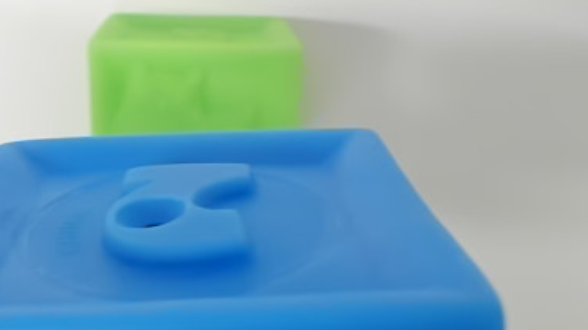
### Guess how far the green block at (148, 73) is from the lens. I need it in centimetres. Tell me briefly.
Around 20.1cm.

